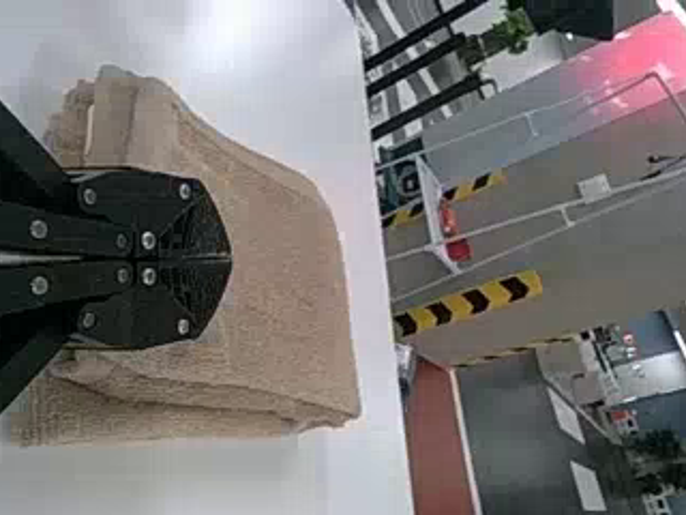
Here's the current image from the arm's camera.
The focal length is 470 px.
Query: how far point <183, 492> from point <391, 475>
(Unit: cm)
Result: about 21.3 centimetres
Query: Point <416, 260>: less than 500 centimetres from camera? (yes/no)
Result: yes
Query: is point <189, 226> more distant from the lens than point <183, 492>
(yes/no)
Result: no
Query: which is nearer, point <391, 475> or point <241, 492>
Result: point <241, 492>
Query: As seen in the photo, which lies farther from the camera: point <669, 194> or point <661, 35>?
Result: point <661, 35>
